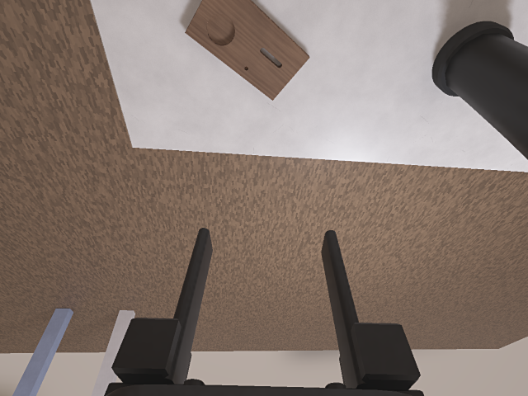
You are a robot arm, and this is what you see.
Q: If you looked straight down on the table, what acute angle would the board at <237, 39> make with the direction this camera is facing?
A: 49°
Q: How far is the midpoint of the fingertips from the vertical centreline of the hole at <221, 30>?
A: 4.5 centimeters
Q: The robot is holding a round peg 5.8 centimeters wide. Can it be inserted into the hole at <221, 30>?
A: No
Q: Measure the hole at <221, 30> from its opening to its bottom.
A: 0.5 centimeters
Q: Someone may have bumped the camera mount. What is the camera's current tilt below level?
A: 44°
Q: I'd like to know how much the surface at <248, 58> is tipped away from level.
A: 0°
